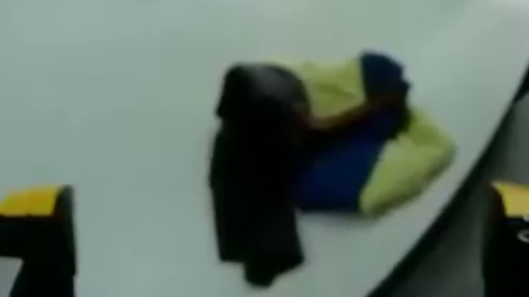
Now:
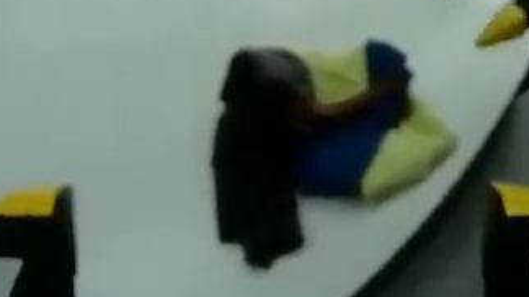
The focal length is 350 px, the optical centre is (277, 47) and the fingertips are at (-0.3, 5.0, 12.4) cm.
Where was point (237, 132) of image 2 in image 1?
[233, 149]
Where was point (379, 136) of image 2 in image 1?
[377, 149]
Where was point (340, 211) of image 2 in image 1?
[339, 226]
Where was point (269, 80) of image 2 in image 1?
[263, 96]
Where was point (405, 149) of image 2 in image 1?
[403, 161]
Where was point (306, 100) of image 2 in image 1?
[301, 116]
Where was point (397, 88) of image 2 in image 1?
[395, 101]
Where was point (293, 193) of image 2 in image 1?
[291, 209]
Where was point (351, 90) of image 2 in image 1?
[347, 103]
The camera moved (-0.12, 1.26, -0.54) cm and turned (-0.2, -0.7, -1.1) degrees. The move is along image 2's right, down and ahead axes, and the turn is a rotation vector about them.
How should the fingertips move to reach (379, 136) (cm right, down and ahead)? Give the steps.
Same point in image 1: (377, 149)
Lens distortion: too large to triangulate
Estimated depth ≈ 31.7 cm
Right of the camera ≈ 9.8 cm
Down from the camera ≈ 8.5 cm
From the fingertips = (right, down, depth) − fingertips = (9.8, 8.5, 31.7) − (-0.3, 5.0, 12.4) = (10.1, 3.5, 19.3) cm
Would the fingertips close on that exact spot? no
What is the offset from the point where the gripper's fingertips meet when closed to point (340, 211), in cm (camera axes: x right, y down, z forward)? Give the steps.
Same point in image 1: (339, 226)
Lens distortion: too large to triangulate
Estimated depth ≈ 27.7 cm
Right of the camera ≈ 5.5 cm
Down from the camera ≈ 14.2 cm
From the fingertips = (right, down, depth) − fingertips = (5.5, 14.2, 27.7) − (-0.3, 5.0, 12.4) = (5.8, 9.2, 15.3) cm
Would the fingertips close on that exact spot? no
